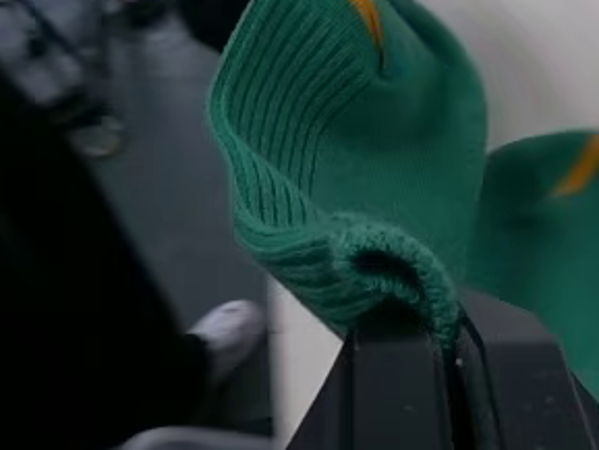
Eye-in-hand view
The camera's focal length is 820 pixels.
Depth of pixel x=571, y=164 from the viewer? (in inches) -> It's about 10.2 inches away.
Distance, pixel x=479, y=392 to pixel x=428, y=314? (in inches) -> Roughly 0.5 inches.
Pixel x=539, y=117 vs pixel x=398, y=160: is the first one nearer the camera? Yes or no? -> no
